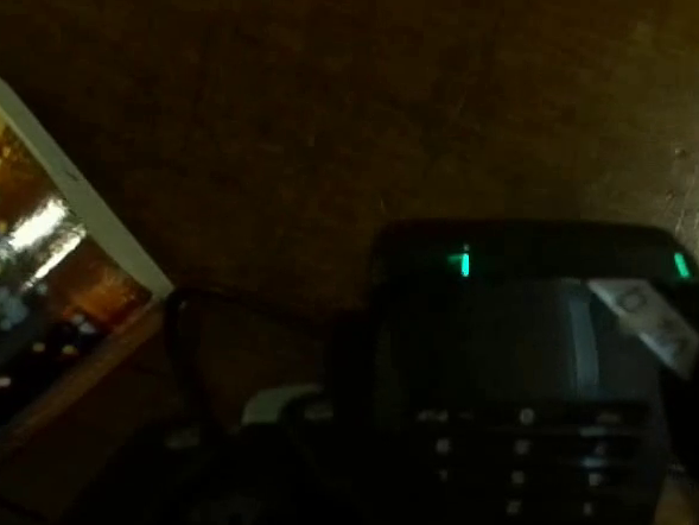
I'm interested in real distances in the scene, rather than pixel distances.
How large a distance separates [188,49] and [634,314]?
0.208 m

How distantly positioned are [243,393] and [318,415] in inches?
7.41

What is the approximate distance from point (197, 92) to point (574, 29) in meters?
0.133

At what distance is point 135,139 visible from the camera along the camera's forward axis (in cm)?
30.9

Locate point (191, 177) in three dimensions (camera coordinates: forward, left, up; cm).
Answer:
(30.8, 5.6, 3.0)

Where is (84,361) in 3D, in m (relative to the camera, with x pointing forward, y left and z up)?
(0.286, 0.086, -0.032)

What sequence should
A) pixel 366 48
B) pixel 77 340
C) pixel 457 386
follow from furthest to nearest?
1. pixel 366 48
2. pixel 77 340
3. pixel 457 386

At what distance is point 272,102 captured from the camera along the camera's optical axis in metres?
0.305

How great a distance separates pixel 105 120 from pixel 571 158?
0.539ft

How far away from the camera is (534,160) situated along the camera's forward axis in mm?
298

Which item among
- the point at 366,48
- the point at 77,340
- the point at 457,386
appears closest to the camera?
the point at 457,386

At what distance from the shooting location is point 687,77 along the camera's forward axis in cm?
29.3

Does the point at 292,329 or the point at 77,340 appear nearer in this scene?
the point at 77,340

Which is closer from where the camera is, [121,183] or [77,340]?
[77,340]

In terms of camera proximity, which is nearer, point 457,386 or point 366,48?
point 457,386

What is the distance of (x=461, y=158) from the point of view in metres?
0.300

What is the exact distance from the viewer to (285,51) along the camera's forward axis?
305 mm

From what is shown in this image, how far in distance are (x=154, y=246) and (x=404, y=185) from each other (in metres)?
0.091

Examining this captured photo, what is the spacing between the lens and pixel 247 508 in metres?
0.116

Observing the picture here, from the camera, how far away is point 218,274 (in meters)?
0.307

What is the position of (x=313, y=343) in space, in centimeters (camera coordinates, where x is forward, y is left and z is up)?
(30.5, 1.2, -2.8)

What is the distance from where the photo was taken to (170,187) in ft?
1.011

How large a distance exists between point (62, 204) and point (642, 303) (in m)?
0.190
